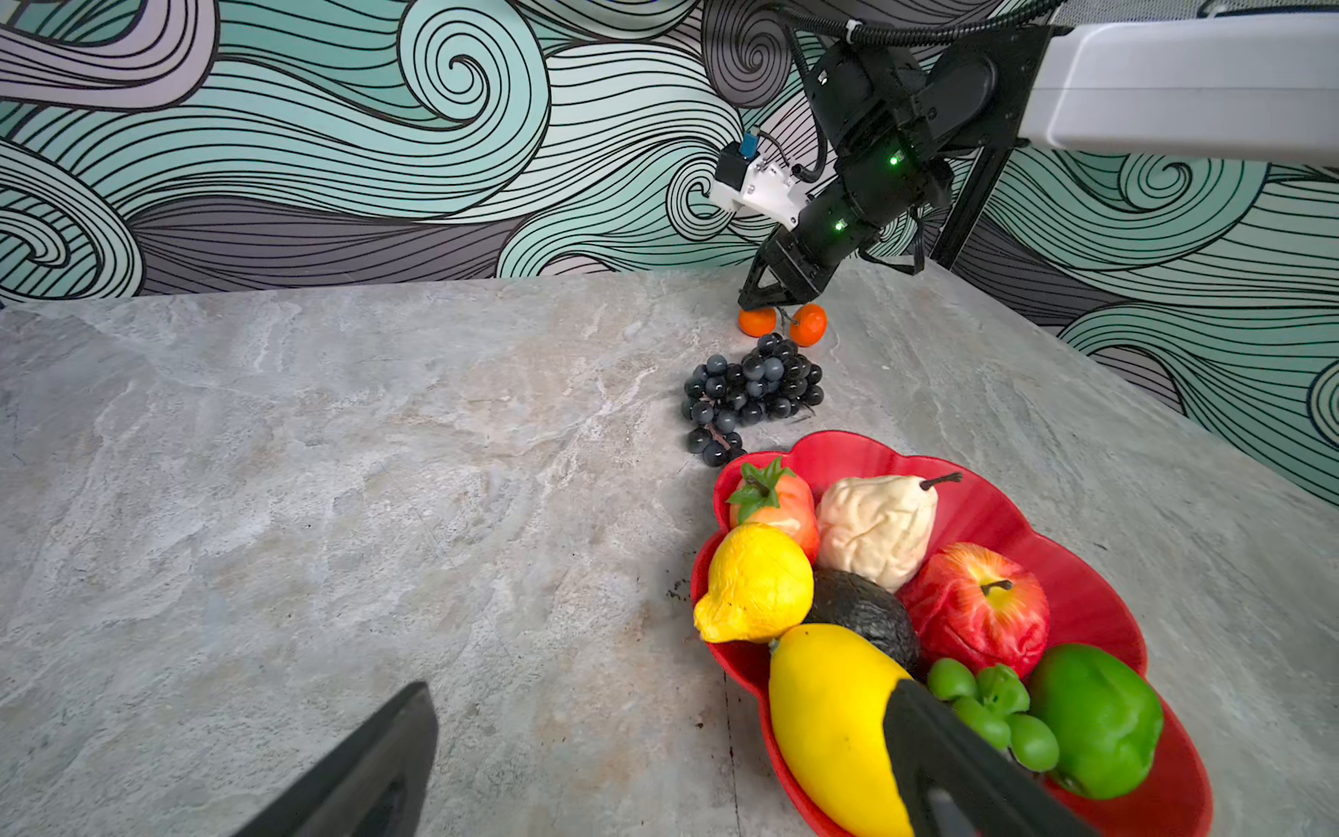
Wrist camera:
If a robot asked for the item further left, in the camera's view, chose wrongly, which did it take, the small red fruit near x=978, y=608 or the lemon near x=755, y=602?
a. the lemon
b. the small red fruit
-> b
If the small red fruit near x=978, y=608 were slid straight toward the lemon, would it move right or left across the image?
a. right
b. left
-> b
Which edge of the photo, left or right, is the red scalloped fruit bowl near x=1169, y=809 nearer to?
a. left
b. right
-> b
